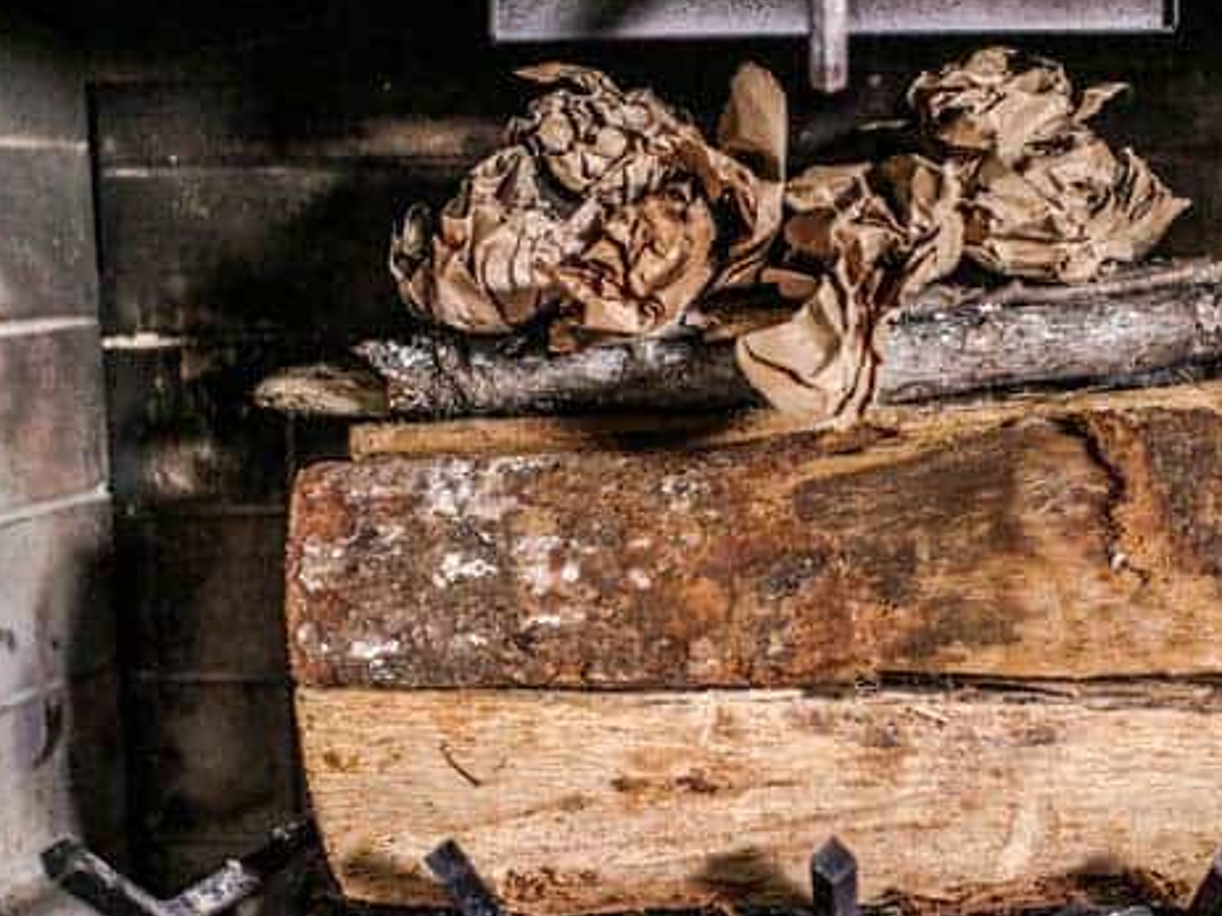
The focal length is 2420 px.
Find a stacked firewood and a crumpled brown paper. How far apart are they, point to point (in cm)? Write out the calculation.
Stacked firewood: pixel (837, 526), depth ≈ 86.9 cm
Crumpled brown paper: pixel (597, 212), depth ≈ 88.9 cm
Gap in the image plane ≈ 14.5 cm
Depth gap = 88.9 - 86.9 = 2.0 cm
Distance = √(gap in the image plane² + depth gap²) = √(14.5² + 2.0²) = 14.6 cm
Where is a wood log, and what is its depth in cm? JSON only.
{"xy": [869, 790], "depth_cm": 86.4}
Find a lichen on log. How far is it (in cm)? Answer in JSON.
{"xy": [914, 352], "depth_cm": 90.6}
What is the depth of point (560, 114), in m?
0.911
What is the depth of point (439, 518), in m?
0.868
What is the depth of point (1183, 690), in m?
0.867
